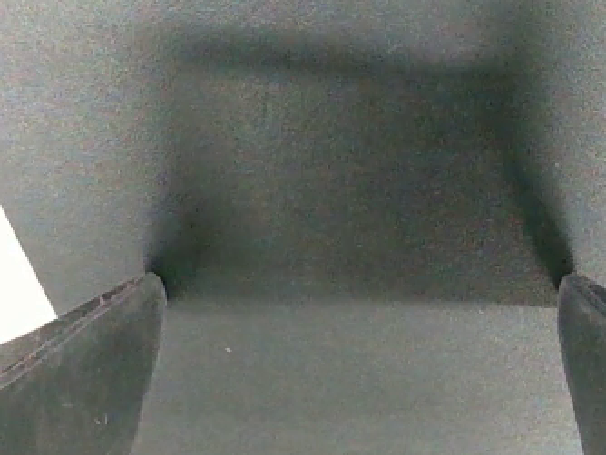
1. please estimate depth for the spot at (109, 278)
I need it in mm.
Approx. 159 mm.
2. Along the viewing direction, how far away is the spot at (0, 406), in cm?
Approx. 9.4 cm.
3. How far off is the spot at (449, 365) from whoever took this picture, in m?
Approx. 0.165 m.
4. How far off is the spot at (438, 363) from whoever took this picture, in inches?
Approx. 6.5 in.
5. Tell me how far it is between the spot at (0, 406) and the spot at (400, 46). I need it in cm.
Approx. 8.1 cm.
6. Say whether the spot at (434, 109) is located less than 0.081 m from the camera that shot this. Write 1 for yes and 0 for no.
0
